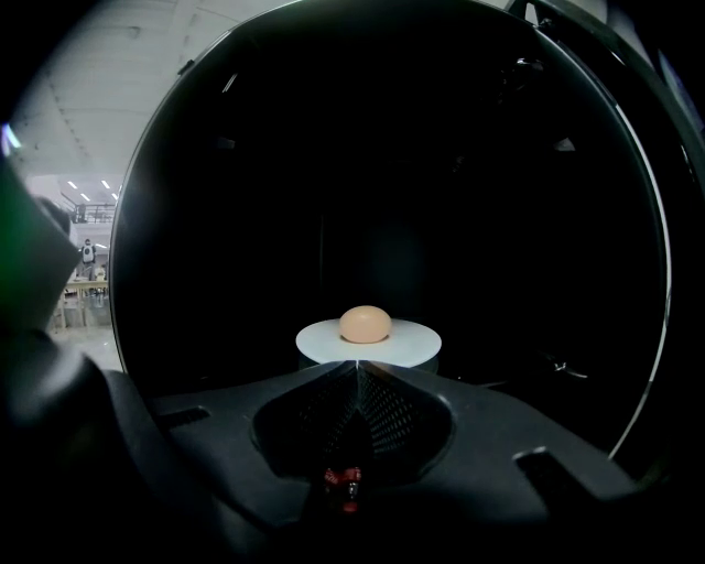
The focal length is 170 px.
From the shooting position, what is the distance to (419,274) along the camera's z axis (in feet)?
0.96

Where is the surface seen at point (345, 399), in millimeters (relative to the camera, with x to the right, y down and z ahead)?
(-7, 72, 88)

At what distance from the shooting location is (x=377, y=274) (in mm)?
301

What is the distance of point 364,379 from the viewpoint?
0.09 metres

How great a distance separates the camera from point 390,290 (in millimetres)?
301

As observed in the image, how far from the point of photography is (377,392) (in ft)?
0.27

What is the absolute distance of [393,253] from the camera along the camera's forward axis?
0.30 meters

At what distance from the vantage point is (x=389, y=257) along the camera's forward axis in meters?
0.30

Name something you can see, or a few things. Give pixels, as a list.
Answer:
- plate (370, 349)

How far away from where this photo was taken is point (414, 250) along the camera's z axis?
294 mm
